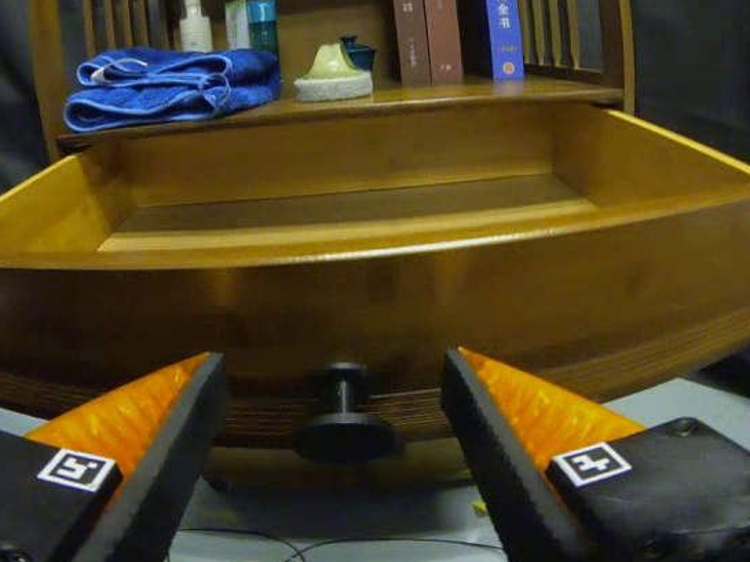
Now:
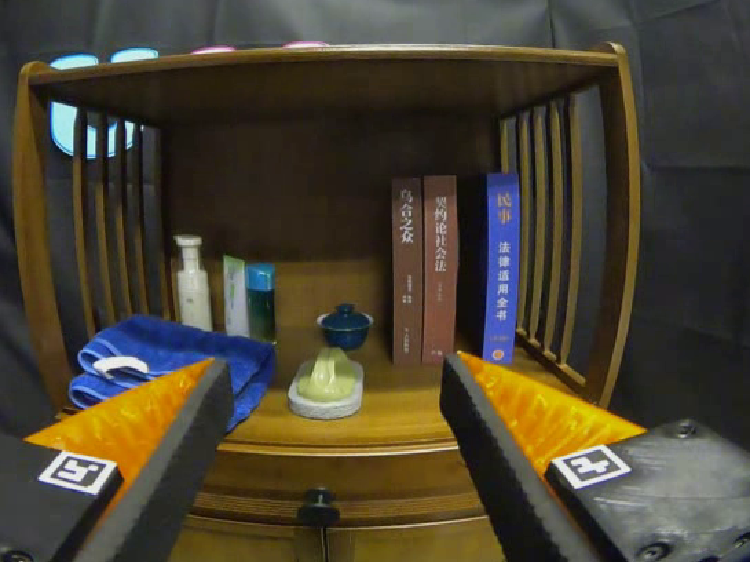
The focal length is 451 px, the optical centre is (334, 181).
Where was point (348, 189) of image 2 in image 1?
out of view
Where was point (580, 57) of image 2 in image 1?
out of view
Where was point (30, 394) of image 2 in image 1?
hidden
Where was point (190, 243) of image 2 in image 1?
out of view
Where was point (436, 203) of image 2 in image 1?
out of view
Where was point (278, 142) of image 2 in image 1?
out of view
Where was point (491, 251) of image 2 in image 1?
out of view
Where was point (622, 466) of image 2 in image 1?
on the gripper
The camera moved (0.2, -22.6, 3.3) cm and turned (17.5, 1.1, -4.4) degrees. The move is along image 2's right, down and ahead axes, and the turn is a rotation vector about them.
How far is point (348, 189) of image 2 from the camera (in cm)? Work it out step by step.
Match in image 1: out of view, so can't triangulate
Estimated depth ≈ 69.0 cm
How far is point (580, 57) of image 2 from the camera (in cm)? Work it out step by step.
Match in image 1: out of view, so can't triangulate
Estimated depth ≈ 35.1 cm
